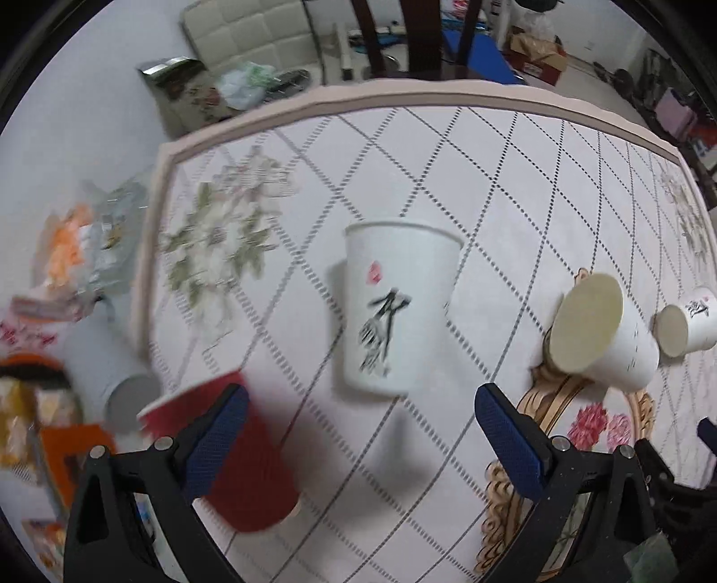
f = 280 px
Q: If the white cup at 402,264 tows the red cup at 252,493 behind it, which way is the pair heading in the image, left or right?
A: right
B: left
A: A
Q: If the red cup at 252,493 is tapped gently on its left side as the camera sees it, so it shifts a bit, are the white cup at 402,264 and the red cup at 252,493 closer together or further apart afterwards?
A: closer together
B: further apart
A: A
